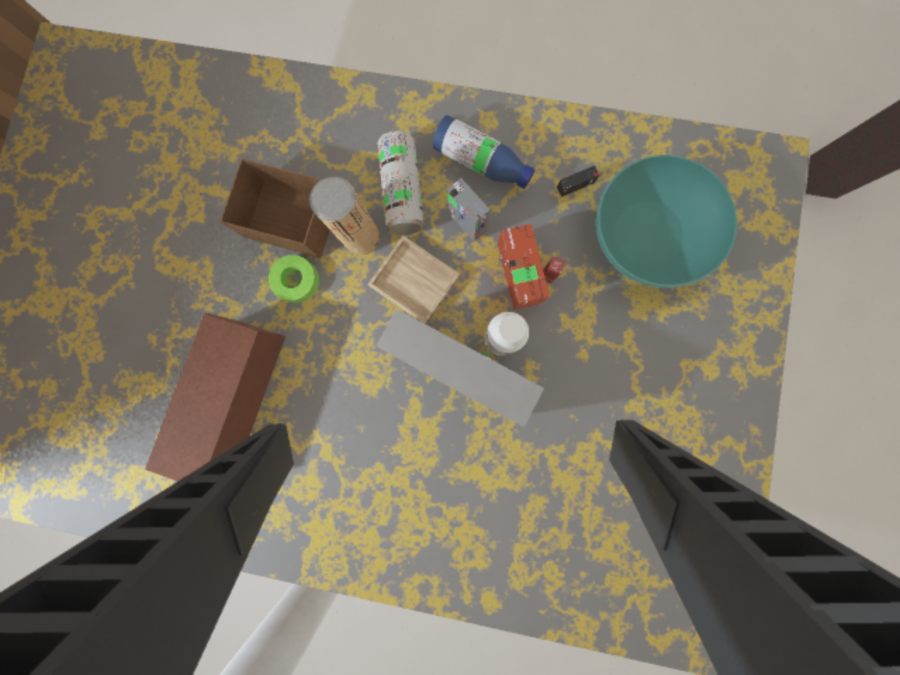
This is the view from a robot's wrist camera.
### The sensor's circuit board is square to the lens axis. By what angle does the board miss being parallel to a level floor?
6°.

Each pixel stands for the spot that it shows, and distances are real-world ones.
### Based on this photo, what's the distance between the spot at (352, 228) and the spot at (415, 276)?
12.0 centimetres.

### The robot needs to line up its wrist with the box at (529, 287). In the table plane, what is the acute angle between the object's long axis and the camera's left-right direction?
77°.

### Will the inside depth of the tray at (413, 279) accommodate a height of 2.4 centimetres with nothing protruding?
No.

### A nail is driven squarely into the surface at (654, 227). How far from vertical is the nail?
0°.

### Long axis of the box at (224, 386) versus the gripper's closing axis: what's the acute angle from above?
71°.

